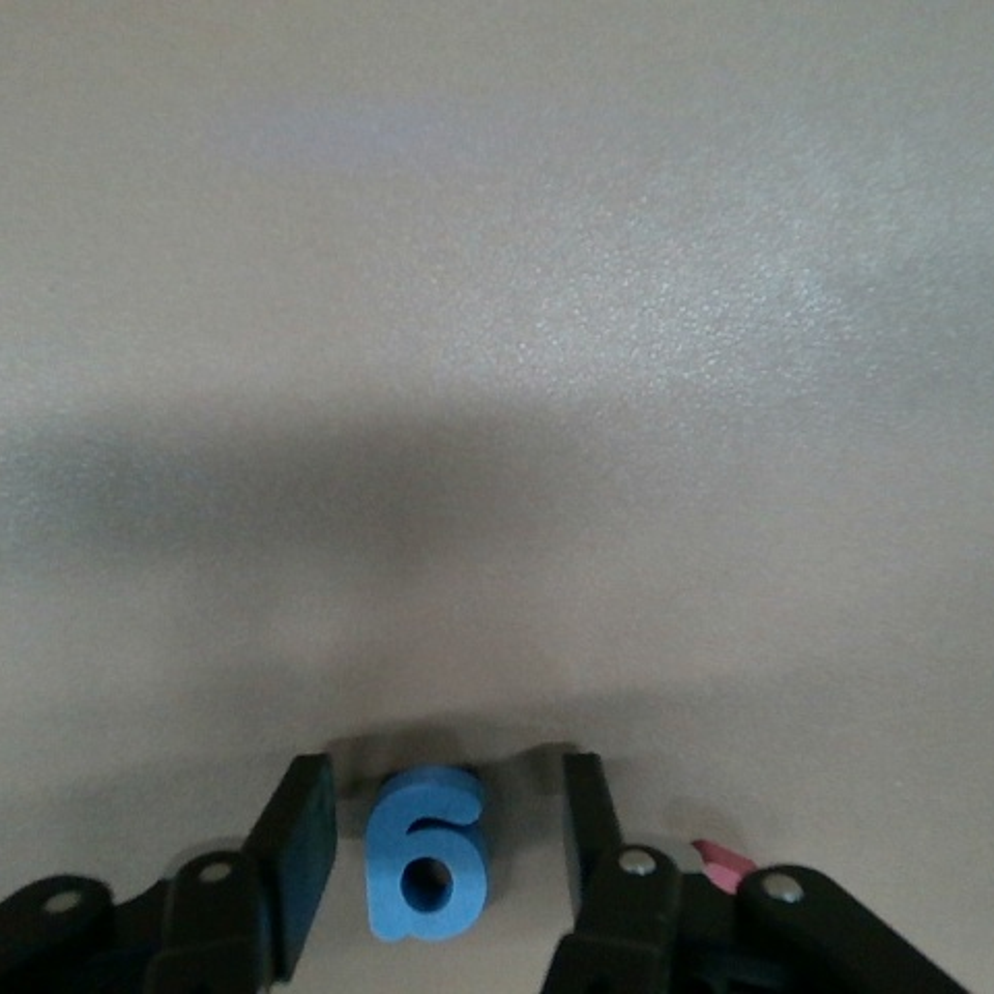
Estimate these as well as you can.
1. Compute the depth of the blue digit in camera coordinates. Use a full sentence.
Seen from the camera, the blue digit lies at a depth of 15.3 centimeters.
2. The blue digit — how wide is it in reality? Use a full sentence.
The breadth of the blue digit is about 2.3 centimeters.
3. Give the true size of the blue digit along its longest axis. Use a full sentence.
The longest visible dimension of the blue digit is 3.4 centimeters.
